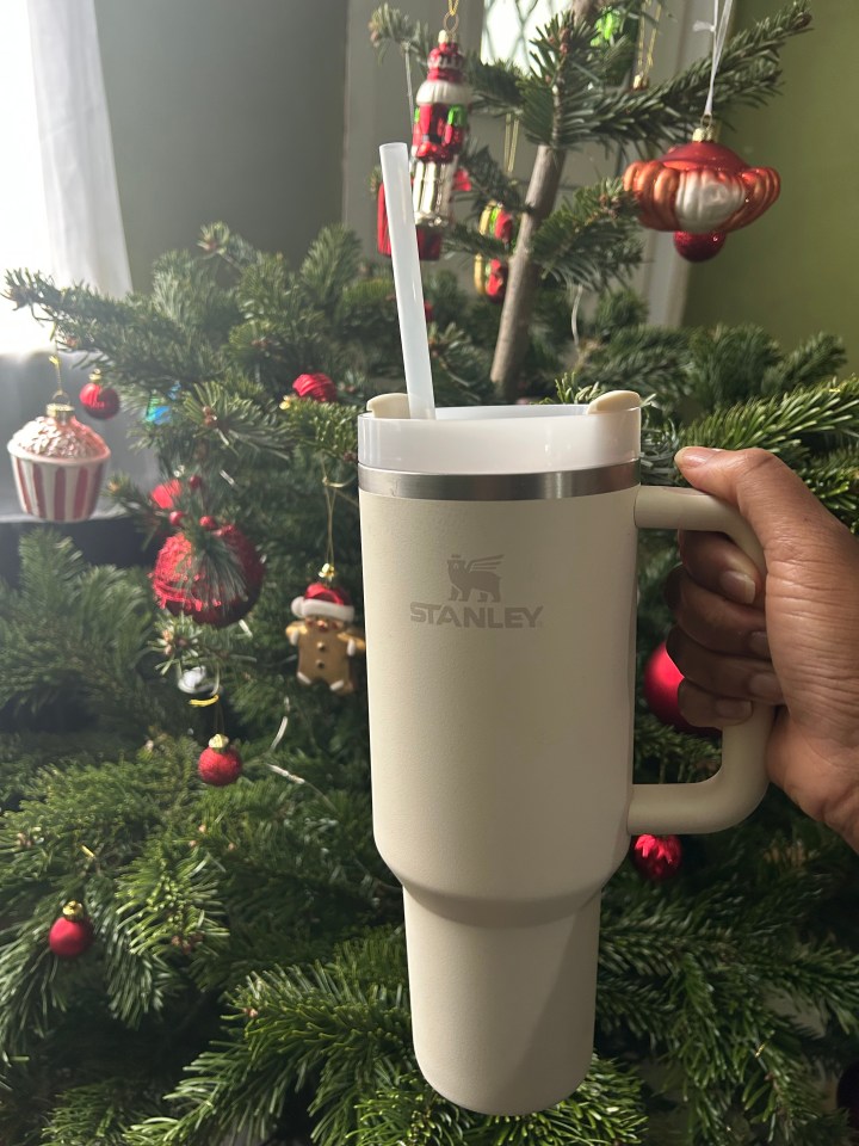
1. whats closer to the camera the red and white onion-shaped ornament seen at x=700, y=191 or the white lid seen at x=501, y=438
the white lid
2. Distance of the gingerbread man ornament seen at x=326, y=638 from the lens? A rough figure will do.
approximately 60 centimeters
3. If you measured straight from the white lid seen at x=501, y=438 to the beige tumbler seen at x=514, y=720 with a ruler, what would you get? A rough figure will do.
approximately 10 centimeters
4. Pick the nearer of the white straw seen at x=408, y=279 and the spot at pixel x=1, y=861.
the white straw seen at x=408, y=279
